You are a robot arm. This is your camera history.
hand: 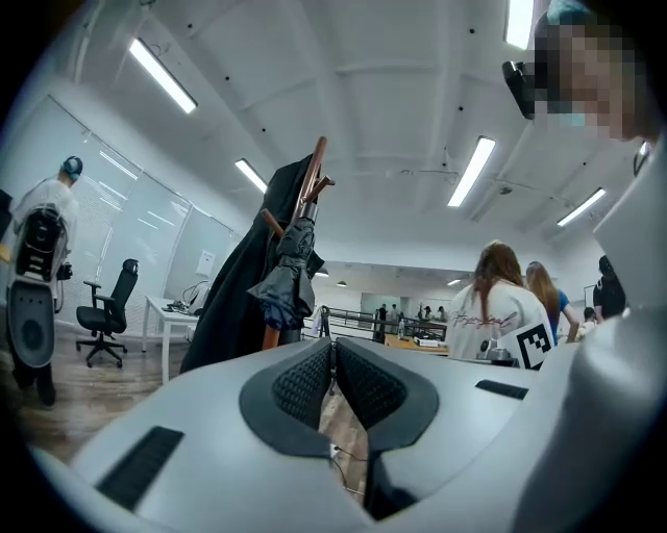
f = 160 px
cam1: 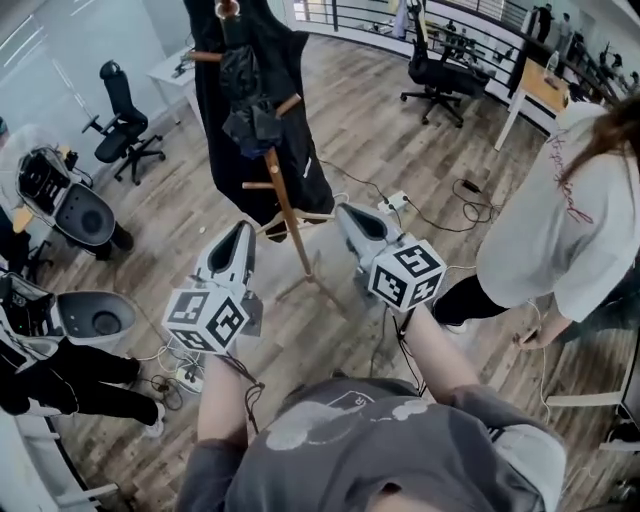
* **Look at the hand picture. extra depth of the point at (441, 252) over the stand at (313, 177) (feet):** 9.5
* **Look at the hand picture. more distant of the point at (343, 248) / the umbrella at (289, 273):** point at (343, 248)
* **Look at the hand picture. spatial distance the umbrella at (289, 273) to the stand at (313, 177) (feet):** 1.1
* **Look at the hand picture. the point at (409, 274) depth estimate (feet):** 16.1
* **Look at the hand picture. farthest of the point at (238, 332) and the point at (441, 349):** point at (441, 349)
